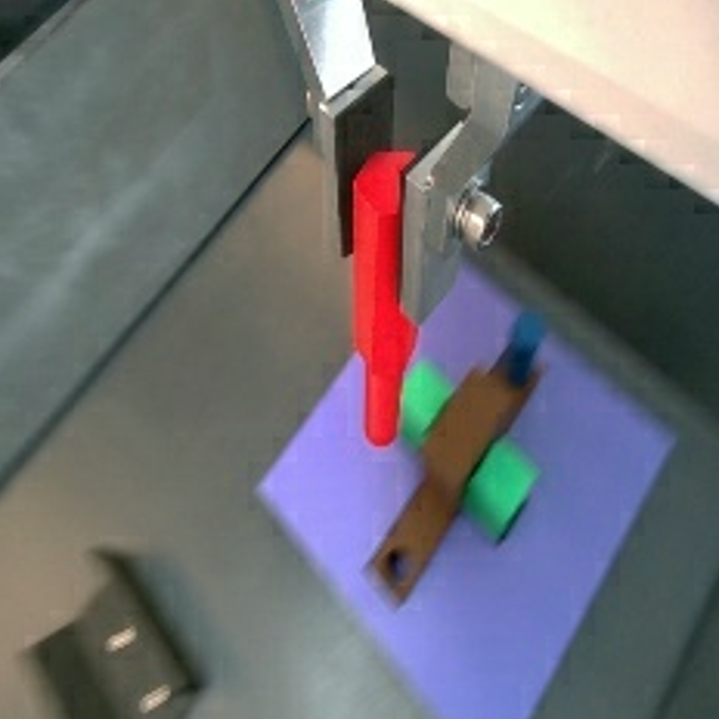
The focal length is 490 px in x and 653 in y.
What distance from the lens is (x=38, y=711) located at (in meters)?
0.413

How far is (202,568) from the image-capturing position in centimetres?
43.4

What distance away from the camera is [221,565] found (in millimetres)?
433

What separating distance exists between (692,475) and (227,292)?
461 millimetres

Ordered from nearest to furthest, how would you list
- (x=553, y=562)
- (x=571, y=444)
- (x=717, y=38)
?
1. (x=717, y=38)
2. (x=553, y=562)
3. (x=571, y=444)

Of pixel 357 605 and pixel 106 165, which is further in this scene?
pixel 106 165

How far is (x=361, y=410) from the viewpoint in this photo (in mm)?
411

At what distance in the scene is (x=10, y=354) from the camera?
0.478 meters

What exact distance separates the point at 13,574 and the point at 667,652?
57.2 centimetres

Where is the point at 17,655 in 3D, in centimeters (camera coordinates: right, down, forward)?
(-30.7, 19.9, 43.1)

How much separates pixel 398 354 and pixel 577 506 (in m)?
0.255

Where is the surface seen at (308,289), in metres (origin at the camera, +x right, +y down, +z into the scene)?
(-0.054, -0.055, 0.514)

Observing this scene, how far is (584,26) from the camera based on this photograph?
0.064 meters

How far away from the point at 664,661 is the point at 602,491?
112 millimetres

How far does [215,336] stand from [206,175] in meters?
0.141

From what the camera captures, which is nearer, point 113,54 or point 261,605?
point 261,605

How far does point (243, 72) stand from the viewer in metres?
0.549

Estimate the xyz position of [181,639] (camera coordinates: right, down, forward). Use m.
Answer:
(-0.154, 0.182, 0.416)

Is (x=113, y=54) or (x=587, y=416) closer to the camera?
(x=587, y=416)

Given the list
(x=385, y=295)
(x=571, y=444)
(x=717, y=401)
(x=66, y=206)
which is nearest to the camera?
(x=385, y=295)

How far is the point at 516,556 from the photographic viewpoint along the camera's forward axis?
1.155 ft

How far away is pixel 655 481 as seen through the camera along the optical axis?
1.332 ft

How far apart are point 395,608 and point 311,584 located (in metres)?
0.095
